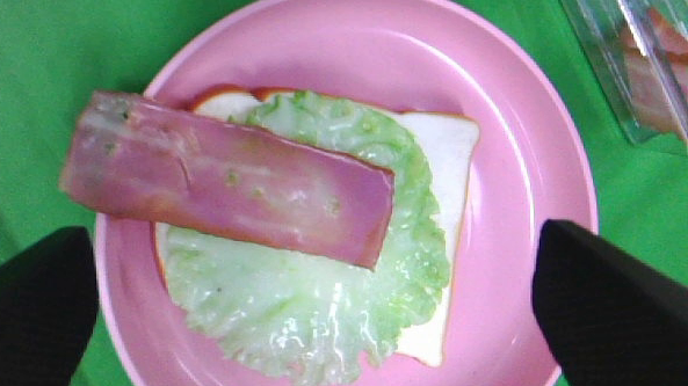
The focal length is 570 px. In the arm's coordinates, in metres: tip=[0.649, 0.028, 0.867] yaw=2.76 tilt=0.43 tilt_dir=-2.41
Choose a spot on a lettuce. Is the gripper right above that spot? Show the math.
Lettuce: at (317, 306)
Where the gripper would land: (255, 200)
Error right in the image ≈ 0.026 m
Error up in the image ≈ -0.044 m
Image right, in the arm's axes = (cos(yaw), sin(yaw)) = (cos(2.76), sin(2.76)) = (-0.928, 0.372)
Image up, in the arm's axes = (-sin(yaw), cos(yaw)) = (-0.372, -0.928)
Move = error right × image right + error up × image up = 0.026 × (-0.928, 0.372) + (-0.044) × (-0.372, -0.928) = (-0.008, 0.051) m
New position = tip + move = (0.649, 0.028) + (-0.008, 0.051) = (0.641, 0.079) m
Distance to move = √((-0.008)² + 0.051²) = 0.052 m
Lined up (within 0.02 m)? 0.052 ≥ 0.02, so no
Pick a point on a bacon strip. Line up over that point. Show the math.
Bacon strip: at (230, 180)
Where the gripper would land: (255, 200)
Error right in the image ≈ -0.010 m
Error up in the image ≈ 0.008 m
Image right, in the arm's axes = (cos(yaw), sin(yaw)) = (cos(2.76), sin(2.76)) = (-0.928, 0.372)
Image up, in the arm's axes = (-sin(yaw), cos(yaw)) = (-0.372, -0.928)
Move = error right × image right + error up × image up = -0.010 × (-0.928, 0.372) + 0.008 × (-0.372, -0.928) = (0.006, -0.011) m
New position = tip + move = (0.649, 0.028) + (0.006, -0.011) = (0.655, 0.017) m
Distance to move = √(0.006² + (-0.011)²) = 0.013 m
Lined up before moving (within 0.02 m)? 0.013 < 0.02, so yes
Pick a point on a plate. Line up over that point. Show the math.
Plate: at (514, 104)
Where the gripper would land: (255, 200)
Error right in the image ≈ 0.119 m
Error up in the image ≈ 0.039 m
Image right, in the arm's axes = (cos(yaw), sin(yaw)) = (cos(2.76), sin(2.76)) = (-0.928, 0.372)
Image up, in the arm's axes = (-sin(yaw), cos(yaw)) = (-0.372, -0.928)
Move = error right × image right + error up × image up = 0.119 × (-0.928, 0.372) + 0.039 × (-0.372, -0.928) = (-0.125, 0.008) m
New position = tip + move = (0.649, 0.028) + (-0.125, 0.008) = (0.524, 0.036) m
Distance to move = √((-0.125)² + 0.008²) = 0.125 m
Lined up before moving (within 0.02 m)? 0.125 ≥ 0.02, so no
